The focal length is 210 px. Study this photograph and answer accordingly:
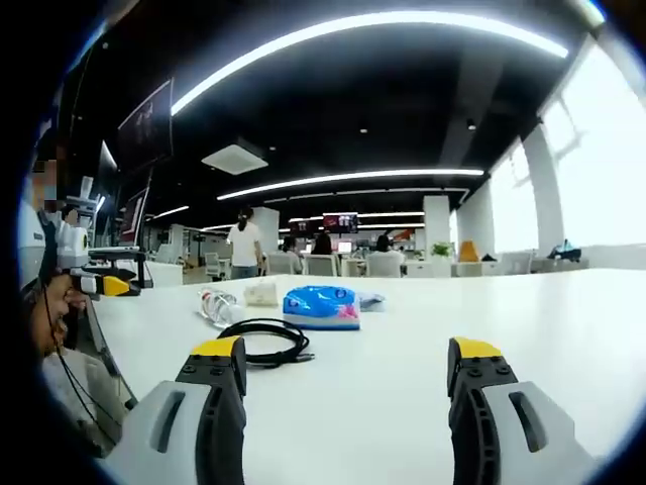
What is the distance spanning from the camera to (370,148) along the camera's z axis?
345.2 cm

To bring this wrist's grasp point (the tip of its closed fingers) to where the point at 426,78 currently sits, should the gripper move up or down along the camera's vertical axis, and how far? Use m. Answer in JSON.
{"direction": "up", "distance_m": 1.962}

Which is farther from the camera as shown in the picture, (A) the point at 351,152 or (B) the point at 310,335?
(A) the point at 351,152

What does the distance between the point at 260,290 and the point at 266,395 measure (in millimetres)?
365

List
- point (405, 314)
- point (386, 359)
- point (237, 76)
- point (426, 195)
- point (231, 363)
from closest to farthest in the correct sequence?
1. point (231, 363)
2. point (386, 359)
3. point (405, 314)
4. point (237, 76)
5. point (426, 195)

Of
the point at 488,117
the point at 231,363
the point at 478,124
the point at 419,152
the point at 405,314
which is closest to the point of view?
the point at 231,363

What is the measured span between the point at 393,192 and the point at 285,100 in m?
3.445

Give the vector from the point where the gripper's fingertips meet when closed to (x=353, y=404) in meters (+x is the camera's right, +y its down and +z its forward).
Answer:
(0.001, 0.079, 0.016)

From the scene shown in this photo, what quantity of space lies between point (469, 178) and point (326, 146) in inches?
127.95

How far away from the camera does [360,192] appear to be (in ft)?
16.400

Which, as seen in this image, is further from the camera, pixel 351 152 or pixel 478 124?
pixel 351 152

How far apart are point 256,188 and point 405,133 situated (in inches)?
131.36

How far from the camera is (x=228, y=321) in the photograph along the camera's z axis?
1.050 ft

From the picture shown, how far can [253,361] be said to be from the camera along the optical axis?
199mm

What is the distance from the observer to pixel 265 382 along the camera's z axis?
0.171 m

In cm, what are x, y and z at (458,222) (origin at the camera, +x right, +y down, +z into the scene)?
(311.0, -56.8, 496.3)

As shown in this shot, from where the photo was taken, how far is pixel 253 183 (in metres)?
4.585

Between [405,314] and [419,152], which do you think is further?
[419,152]

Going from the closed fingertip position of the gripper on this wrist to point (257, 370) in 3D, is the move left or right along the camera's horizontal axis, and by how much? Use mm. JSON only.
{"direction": "left", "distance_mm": 101}

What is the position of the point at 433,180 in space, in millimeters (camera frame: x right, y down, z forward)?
(2156, -1471, 4431)

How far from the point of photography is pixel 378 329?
34.6cm

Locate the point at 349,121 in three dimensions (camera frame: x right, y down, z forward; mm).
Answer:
(151, -1792, 2765)

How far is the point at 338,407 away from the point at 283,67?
104.55 inches

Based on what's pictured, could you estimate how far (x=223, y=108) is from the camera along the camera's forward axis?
7.220 feet

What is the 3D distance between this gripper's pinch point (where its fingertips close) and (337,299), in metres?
0.255

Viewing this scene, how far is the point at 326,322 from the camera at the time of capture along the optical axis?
352mm

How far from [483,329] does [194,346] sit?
44.4 centimetres
